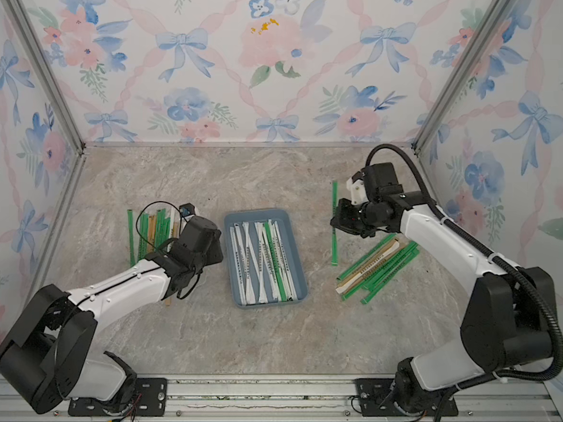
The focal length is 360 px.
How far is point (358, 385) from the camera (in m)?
0.773
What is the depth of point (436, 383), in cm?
60.9
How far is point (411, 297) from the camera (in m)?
0.903
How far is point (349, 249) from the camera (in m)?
0.988
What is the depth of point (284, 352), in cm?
82.1
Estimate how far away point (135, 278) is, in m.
0.567
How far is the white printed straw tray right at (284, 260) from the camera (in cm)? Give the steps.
Endpoints: (275, 222), (293, 299)
Actual size ≈ 21.7 cm
Size in the image = sqrt((293 - 275)^2 + (299 - 222)^2) = 79 px
Distance from the camera = focal length * actual size / size in the image = 360 * 21.7 / 79 = 98.9 cm
